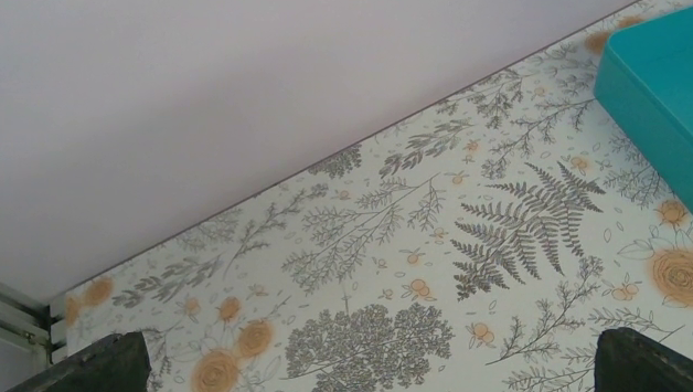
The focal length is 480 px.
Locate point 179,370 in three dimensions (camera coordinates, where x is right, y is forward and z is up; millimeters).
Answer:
(-136, 396, -142)

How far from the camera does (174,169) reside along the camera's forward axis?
437 millimetres

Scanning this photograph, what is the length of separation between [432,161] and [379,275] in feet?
0.410

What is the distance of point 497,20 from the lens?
1.514ft

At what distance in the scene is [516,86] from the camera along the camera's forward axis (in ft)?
1.582

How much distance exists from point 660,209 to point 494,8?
233 mm

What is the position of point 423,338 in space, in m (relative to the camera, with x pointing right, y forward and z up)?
(0.058, 0.362, -0.107)

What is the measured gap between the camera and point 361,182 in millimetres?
460

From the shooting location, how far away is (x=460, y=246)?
15.62 inches

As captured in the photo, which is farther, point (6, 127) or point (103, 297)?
point (103, 297)

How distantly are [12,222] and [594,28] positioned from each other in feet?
1.957

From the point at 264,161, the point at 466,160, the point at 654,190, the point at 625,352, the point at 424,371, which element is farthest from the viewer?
the point at 264,161

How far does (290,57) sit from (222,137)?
0.096 meters

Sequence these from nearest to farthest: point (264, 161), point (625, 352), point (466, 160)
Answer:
point (625, 352) < point (466, 160) < point (264, 161)

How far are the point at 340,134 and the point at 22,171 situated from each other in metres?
0.275

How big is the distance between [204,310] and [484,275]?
0.240 m

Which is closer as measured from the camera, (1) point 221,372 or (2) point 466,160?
(1) point 221,372

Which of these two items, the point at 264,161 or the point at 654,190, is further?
the point at 264,161

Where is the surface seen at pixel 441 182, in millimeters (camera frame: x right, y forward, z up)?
(88, 438, 12)

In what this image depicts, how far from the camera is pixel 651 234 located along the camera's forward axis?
36.3 centimetres

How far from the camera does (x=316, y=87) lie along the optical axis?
0.435m

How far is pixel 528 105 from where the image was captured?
46.5 centimetres

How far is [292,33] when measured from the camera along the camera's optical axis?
15.23 inches
